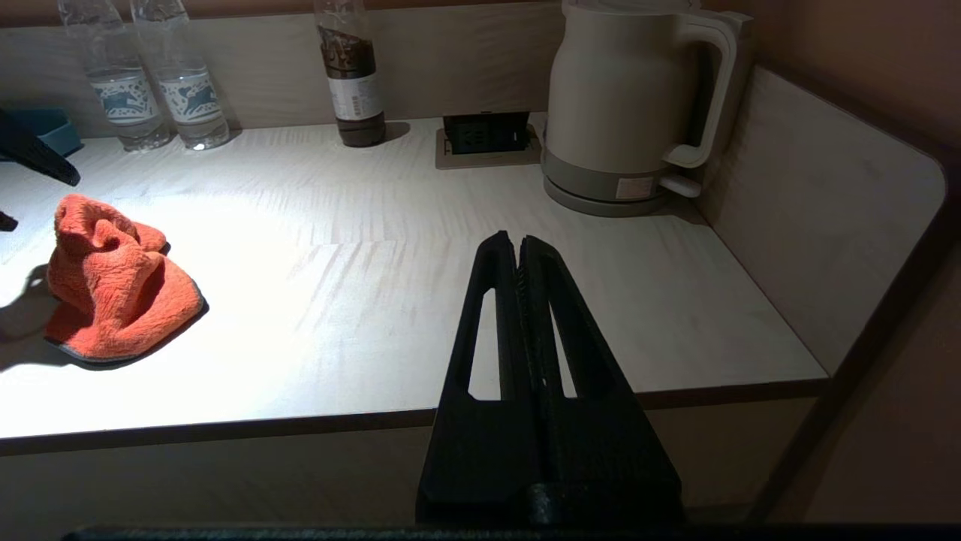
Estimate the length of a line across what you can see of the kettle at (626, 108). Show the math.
True size ≈ 17.1 cm
Edge pixels: (549, 99), (732, 122)
Apparent size = sqrt((732 - 549)^2 + (122 - 99)^2) = 184 px
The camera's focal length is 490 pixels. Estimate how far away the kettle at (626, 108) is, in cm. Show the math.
Depth = focal length * true size / apparent size = 490 * 17.1 / 184 = 45.5 cm
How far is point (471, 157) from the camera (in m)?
0.615
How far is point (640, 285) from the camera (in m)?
0.417
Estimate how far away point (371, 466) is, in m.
0.352
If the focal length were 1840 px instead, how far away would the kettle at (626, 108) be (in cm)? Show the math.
Depth = focal length * true size / apparent size = 1840 * 17.1 / 184 = 171.0 cm
